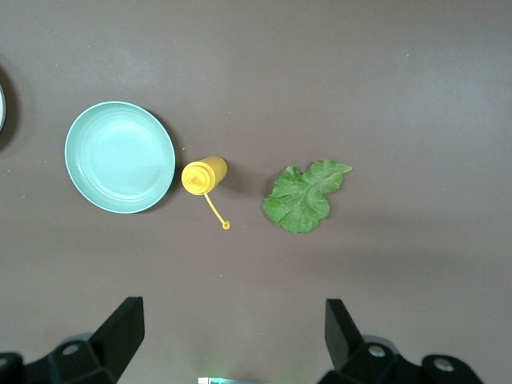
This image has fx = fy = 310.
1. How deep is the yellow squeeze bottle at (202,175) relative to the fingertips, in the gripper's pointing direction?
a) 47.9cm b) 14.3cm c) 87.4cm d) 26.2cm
d
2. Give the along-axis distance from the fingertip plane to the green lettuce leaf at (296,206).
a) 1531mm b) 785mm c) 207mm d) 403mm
d
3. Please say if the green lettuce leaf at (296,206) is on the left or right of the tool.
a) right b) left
a
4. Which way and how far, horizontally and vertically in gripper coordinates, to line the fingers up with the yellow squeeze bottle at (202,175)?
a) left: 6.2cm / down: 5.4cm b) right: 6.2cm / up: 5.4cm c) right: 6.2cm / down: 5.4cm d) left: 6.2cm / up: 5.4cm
d
